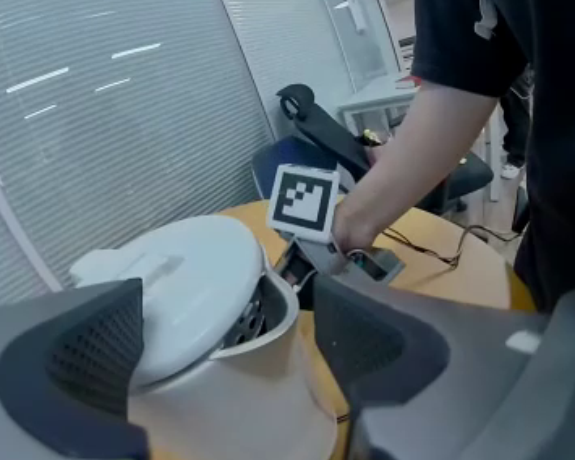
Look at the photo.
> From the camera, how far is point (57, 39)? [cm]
37.9 cm
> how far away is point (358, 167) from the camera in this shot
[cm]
100.0 cm
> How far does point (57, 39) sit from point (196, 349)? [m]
0.927 m
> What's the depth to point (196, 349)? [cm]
8.9 cm
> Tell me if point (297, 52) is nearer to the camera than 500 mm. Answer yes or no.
No
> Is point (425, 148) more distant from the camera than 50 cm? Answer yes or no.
No
